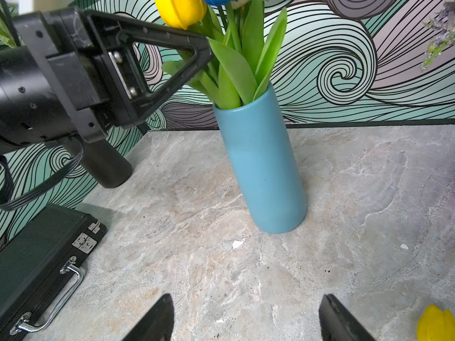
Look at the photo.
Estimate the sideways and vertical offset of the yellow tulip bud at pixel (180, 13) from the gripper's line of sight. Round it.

0.05 meters left and 0.12 meters up.

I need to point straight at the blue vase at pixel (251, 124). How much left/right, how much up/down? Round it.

0.01 meters right and 0.04 meters up.

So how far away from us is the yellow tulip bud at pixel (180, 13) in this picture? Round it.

0.16 meters.

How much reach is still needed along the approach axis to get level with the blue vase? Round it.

0.17 meters.

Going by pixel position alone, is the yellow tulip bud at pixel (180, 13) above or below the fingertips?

Above.

